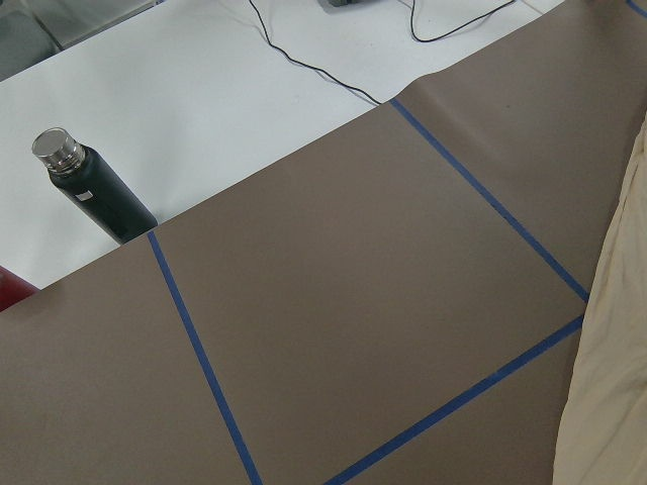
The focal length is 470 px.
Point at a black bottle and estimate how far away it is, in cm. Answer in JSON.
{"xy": [97, 193], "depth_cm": 63.9}
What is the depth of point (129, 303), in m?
0.60
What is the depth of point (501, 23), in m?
0.90
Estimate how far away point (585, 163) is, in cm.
59.8
